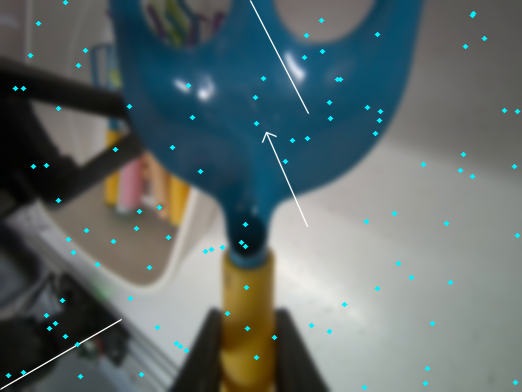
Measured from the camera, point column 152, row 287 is 20 cm away.
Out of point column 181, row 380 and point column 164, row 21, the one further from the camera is point column 164, row 21.
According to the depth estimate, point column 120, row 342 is 35 cm from the camera.
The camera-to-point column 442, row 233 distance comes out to 18 cm.
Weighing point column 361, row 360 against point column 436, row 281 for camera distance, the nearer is point column 436, row 281.
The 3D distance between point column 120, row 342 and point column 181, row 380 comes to 40 cm.
